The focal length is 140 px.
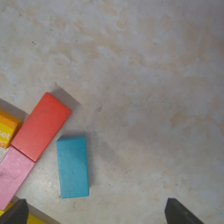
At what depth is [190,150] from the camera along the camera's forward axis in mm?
170

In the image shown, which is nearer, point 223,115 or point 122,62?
point 122,62

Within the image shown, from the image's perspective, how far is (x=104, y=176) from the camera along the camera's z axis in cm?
15.8

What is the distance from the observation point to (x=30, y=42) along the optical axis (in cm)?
13.4

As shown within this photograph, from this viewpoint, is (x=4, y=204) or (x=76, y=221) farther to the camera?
(x=76, y=221)

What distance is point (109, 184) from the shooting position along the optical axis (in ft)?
0.525

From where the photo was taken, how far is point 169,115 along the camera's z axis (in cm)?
16.2

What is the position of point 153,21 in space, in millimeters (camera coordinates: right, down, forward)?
(40, -83, 149)

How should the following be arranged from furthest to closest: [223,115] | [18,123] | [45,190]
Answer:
[223,115], [45,190], [18,123]

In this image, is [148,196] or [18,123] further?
[148,196]

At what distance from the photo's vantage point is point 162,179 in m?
0.169

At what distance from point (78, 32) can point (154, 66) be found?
0.082 meters

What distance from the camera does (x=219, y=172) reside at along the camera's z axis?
178mm

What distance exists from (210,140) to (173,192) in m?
0.070

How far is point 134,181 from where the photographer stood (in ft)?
0.539

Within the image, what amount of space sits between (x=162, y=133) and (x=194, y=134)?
0.123 ft

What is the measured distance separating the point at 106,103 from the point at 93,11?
3.30 inches

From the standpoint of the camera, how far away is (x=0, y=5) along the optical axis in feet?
0.417

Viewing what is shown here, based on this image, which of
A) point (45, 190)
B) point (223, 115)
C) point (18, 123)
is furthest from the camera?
point (223, 115)

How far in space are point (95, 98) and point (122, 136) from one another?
1.91 inches

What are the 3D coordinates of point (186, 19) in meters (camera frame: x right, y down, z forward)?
(0.074, -0.086, 0.154)

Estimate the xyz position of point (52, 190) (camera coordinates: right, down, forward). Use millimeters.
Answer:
(-68, 83, 151)
